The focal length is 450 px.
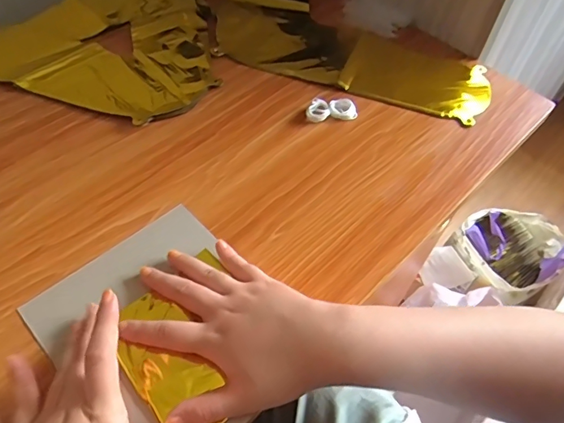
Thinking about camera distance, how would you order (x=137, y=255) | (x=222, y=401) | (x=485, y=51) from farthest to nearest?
(x=485, y=51) → (x=137, y=255) → (x=222, y=401)

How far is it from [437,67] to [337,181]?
10.44 inches

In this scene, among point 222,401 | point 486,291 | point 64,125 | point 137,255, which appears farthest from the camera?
point 486,291

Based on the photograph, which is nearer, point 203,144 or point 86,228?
point 86,228

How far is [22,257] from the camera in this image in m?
0.396

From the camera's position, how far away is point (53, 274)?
0.389 m

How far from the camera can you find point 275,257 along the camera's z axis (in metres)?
0.413

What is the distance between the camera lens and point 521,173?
1.480 meters

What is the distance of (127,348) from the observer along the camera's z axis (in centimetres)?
35.1

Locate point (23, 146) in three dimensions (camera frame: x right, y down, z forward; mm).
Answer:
(-268, -68, 468)

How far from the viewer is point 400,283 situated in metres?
1.089

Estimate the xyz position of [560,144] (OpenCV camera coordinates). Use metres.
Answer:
(0.854, -0.206, 1.388)

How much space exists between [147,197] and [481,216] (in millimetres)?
880

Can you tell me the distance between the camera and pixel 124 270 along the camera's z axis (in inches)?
15.63

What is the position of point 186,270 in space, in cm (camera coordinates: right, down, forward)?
(-8.1, 5.0, 38.4)

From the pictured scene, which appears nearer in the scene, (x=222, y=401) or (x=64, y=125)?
(x=222, y=401)

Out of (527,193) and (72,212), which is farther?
(527,193)

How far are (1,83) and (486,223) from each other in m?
1.002

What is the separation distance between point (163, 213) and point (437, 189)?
275 mm

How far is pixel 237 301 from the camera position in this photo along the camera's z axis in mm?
348

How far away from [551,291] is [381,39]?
31.62 inches

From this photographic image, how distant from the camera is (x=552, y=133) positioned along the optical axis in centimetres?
139.3

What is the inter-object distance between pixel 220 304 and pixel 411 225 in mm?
203
